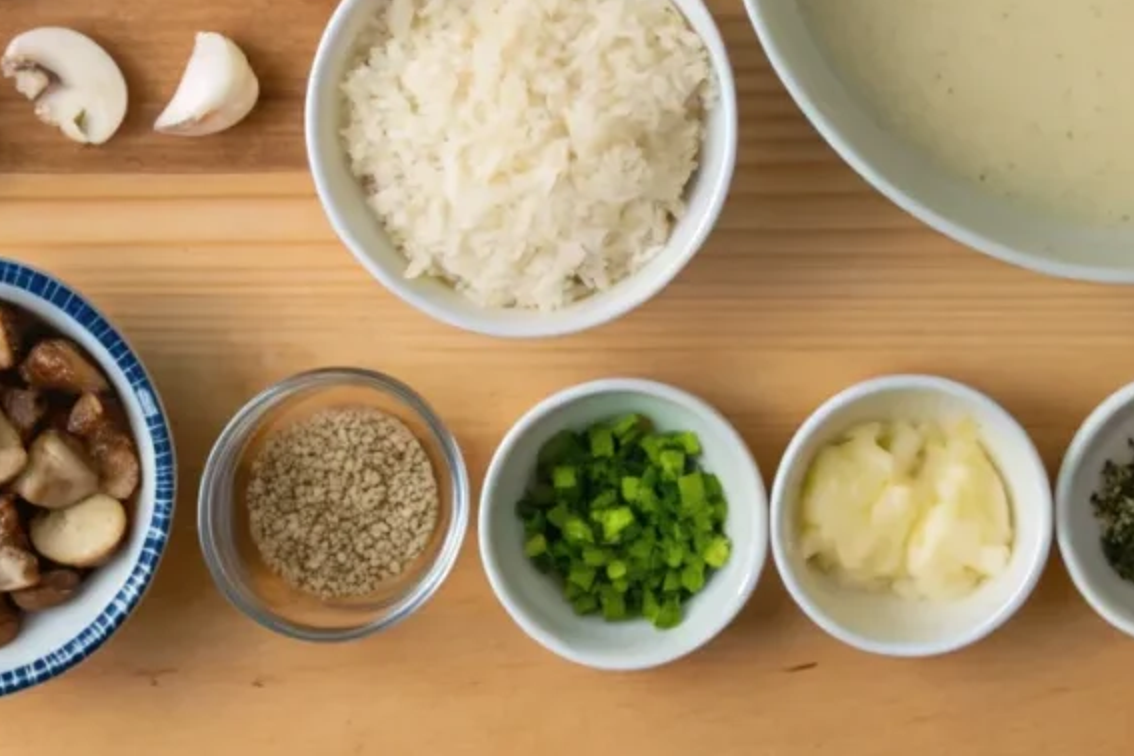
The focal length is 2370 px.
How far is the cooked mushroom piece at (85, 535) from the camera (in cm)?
71.9
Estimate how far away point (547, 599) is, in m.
0.730
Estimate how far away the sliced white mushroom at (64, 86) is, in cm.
74.0
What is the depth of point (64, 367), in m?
0.720
